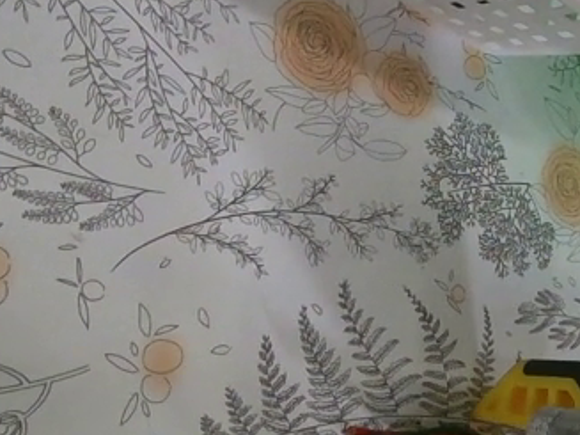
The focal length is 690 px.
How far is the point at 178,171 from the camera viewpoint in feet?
0.78

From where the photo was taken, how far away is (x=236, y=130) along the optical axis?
0.25 meters

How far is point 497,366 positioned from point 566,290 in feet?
0.19

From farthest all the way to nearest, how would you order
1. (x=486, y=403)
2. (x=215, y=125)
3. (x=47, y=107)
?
1. (x=486, y=403)
2. (x=215, y=125)
3. (x=47, y=107)

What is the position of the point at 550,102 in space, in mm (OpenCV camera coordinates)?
(127, -57, 325)

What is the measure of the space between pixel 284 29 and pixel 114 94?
7.0 centimetres

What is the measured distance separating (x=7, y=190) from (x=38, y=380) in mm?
56

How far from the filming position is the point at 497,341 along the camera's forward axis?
29.2cm

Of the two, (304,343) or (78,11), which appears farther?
(304,343)

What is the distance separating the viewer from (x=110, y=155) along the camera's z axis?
22.7 centimetres

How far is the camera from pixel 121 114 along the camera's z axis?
230mm

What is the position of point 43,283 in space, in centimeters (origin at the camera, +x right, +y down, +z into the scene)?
(-7.2, 1.9, 21.4)

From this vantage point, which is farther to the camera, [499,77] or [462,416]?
[499,77]

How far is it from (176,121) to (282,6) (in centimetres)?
6.3

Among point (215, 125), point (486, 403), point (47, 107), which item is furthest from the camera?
point (486, 403)

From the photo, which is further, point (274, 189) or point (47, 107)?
point (274, 189)

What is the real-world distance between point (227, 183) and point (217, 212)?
0.01 m

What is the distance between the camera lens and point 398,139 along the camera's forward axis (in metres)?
0.28

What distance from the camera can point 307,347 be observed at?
0.25 meters

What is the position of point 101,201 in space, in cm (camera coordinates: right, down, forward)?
(-5.8, -0.5, 22.4)

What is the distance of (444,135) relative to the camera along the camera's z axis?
291mm

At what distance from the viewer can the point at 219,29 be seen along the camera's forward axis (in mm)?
249

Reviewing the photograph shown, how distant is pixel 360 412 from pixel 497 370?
0.07 meters
